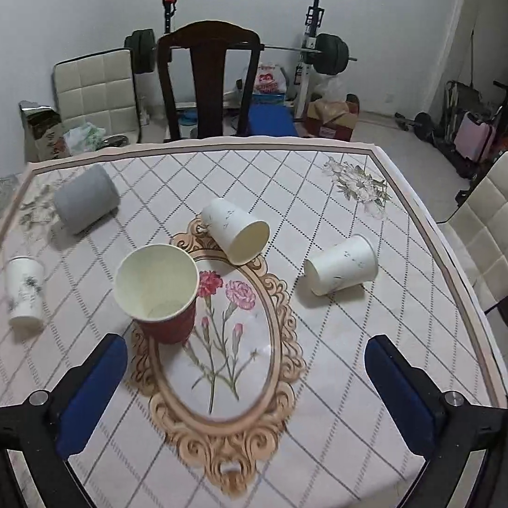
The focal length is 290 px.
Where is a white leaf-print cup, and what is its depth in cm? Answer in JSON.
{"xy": [346, 264], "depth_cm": 35.9}
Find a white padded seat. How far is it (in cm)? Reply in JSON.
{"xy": [93, 86], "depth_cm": 100.8}
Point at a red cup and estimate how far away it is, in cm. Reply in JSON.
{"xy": [155, 284], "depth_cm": 30.1}
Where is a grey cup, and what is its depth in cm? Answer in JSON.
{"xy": [85, 197], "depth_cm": 39.6}
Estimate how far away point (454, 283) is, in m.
0.420
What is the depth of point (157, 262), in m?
0.296
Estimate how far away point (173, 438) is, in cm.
26.9
